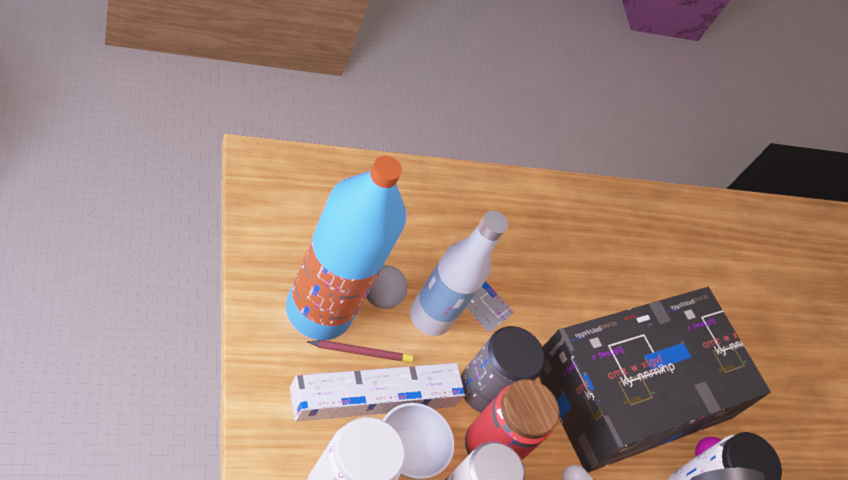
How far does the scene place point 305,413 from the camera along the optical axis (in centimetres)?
114.7

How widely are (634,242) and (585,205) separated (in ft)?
0.301

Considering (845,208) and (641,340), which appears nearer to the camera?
(641,340)

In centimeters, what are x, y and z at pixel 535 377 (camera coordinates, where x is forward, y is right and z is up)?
(117.4, 13.3, -16.3)

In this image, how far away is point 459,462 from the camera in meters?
1.204

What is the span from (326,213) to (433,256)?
1.046ft

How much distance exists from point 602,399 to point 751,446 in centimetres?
18.1

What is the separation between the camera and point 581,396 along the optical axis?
1.225 m

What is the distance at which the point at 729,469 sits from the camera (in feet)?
2.596

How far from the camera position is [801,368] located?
4.774 feet

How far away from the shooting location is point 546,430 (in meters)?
1.114

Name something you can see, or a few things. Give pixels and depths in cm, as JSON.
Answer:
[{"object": "ball", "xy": [388, 288], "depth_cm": 124.2}, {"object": "bowl", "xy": [422, 440], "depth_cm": 119.9}]

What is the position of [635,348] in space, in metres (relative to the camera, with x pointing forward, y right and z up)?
(1.262, 0.270, -0.139)

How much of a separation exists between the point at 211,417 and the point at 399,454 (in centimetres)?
115.4

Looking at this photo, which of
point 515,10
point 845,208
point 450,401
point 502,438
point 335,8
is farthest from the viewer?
point 515,10

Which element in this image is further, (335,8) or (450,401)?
(335,8)

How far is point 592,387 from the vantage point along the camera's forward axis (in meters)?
1.210

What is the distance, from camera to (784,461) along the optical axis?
1356 millimetres
